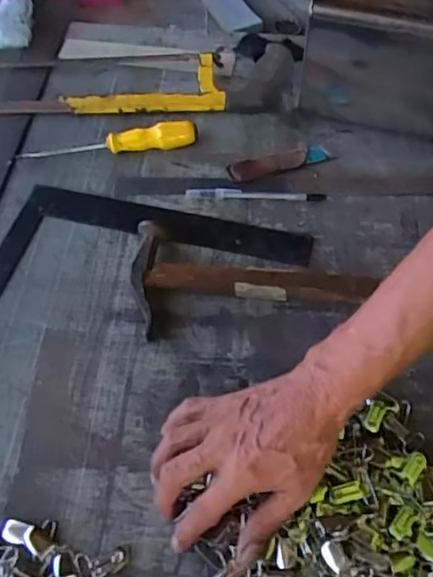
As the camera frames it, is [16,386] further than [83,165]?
No

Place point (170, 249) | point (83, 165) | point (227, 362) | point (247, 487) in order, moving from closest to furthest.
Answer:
1. point (247, 487)
2. point (227, 362)
3. point (170, 249)
4. point (83, 165)

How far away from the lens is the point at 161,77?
74.3 centimetres

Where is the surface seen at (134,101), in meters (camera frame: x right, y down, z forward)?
(-0.101, -0.232, 0.685)

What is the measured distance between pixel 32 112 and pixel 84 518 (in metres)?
0.473

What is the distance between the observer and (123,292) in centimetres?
56.3

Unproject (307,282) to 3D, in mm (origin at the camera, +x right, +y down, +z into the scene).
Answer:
(88, -7, 544)

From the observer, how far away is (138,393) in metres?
0.510

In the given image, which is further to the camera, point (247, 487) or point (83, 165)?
point (83, 165)

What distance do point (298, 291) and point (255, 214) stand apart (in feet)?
0.377

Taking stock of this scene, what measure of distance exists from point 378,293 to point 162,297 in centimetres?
22.5

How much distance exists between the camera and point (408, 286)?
15.37 inches

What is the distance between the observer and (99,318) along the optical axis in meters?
0.548

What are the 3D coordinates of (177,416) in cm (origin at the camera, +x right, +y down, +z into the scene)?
(-3.0, 10.0, 46.5)

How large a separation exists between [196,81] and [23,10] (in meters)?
0.266

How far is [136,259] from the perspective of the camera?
553mm

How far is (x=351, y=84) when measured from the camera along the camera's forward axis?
0.715 m

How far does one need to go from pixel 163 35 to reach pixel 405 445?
0.628m

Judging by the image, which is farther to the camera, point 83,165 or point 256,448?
point 83,165

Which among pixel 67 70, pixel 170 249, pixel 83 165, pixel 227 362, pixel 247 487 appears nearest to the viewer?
pixel 247 487

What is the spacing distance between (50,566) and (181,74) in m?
0.574

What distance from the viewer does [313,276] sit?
1.804 feet

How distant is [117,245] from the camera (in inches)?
23.39
